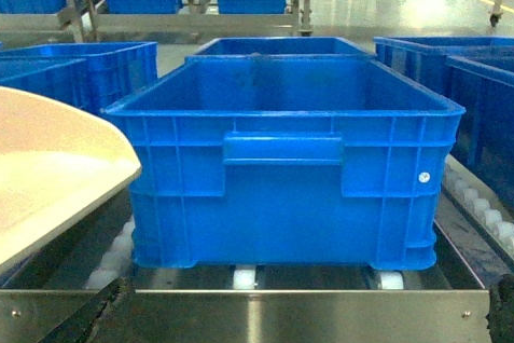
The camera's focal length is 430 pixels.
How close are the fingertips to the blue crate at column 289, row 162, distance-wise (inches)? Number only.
10.8
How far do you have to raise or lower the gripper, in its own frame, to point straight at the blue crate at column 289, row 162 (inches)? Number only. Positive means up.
-3.4
